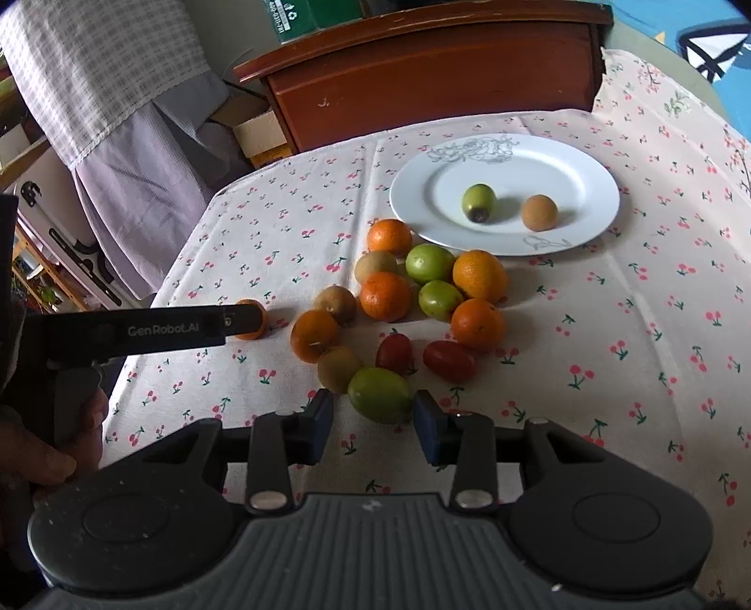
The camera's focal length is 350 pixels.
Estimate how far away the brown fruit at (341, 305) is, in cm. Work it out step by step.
Physical span: about 2.7 cm
Edges: (320, 292), (355, 314)
Apparent span = sqrt((355 - 320)^2 + (314 - 292)^2) = 41 px
Depth = focal length * physical span / apparent span = 350 * 2.7 / 41 = 23.0 cm
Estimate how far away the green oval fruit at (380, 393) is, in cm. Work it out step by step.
Physical span: about 2.3 cm
Edges: (376, 422), (384, 368)
Apparent span = sqrt((384 - 376)^2 + (422 - 368)^2) = 55 px
Depth = focal length * physical span / apparent span = 350 * 2.3 / 55 = 14.6 cm
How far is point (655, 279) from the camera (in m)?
0.177
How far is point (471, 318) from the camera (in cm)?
17.9
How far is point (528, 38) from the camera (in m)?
0.290
